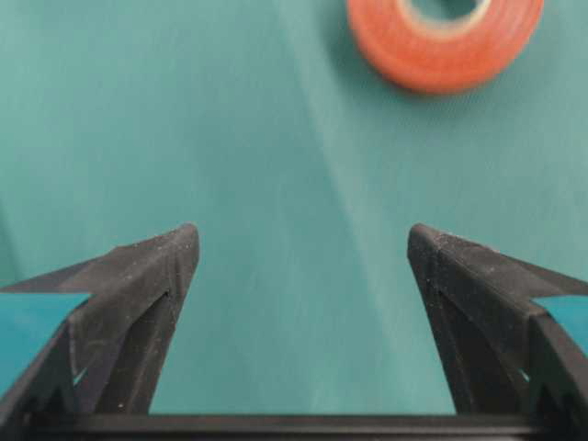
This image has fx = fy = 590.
Are the camera and the surface at (552,419) less than 6.1 in apart? Reply YES or NO. YES
From where the camera stands, is the surface at (551,122) or the surface at (50,312) closer? Answer in a sentence. Of the surface at (551,122) and the surface at (50,312), the camera is closer to the surface at (50,312).
Where along the depth axis is the surface at (379,357), counting from the camera? Answer in a sentence. Looking through the camera, the surface at (379,357) is about 9.3 in away.
Tell me the distance from the viewpoint to the surface at (272,272). Answer in a sentence. The camera depth at the surface at (272,272) is 9.5 in.
